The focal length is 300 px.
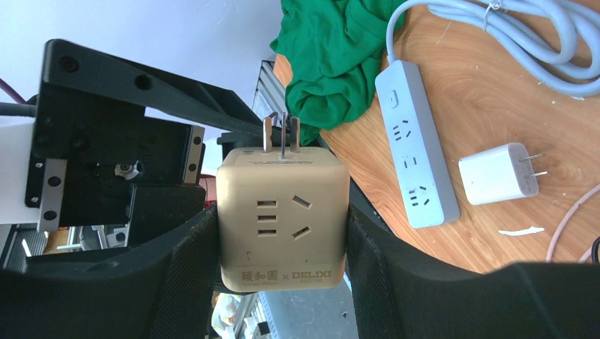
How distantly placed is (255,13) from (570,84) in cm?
59.2

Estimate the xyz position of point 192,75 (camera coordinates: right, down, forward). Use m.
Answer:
(-0.236, -0.207, 0.685)

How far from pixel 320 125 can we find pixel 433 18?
18.8 cm

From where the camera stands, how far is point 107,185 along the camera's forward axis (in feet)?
0.620

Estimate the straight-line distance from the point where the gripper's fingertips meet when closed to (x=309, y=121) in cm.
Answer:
30.2

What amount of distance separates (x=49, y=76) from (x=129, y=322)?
0.437ft

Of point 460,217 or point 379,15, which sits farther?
point 379,15

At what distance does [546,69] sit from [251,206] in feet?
0.791

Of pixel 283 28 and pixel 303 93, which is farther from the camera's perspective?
pixel 283 28

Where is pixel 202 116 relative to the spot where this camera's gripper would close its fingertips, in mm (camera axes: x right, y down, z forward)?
(-44, -47, 10)

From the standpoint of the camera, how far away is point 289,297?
630 millimetres

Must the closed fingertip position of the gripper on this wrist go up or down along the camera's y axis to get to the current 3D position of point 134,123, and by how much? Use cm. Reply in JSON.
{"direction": "up", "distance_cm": 4.6}

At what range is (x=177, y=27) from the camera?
0.608m

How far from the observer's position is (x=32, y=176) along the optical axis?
6.42 inches

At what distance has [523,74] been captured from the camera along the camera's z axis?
23.7 cm

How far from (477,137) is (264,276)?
0.780 ft

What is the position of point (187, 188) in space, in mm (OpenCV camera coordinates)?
(-76, 14, 211)

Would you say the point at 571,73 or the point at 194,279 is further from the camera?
the point at 571,73

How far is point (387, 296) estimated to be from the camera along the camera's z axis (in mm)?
79

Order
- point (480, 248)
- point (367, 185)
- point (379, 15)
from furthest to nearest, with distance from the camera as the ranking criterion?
point (367, 185)
point (379, 15)
point (480, 248)

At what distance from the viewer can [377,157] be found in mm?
388

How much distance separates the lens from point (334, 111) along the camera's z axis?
0.419 metres

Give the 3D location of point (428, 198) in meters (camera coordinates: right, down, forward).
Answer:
(0.125, 0.030, 0.288)

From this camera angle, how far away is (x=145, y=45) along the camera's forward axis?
23.81 inches

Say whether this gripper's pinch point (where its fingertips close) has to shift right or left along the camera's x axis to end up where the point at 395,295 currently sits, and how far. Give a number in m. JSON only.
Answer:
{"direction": "right", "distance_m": 0.029}

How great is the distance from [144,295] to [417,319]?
0.062 meters

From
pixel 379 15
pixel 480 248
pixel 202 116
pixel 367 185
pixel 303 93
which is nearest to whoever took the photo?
pixel 202 116
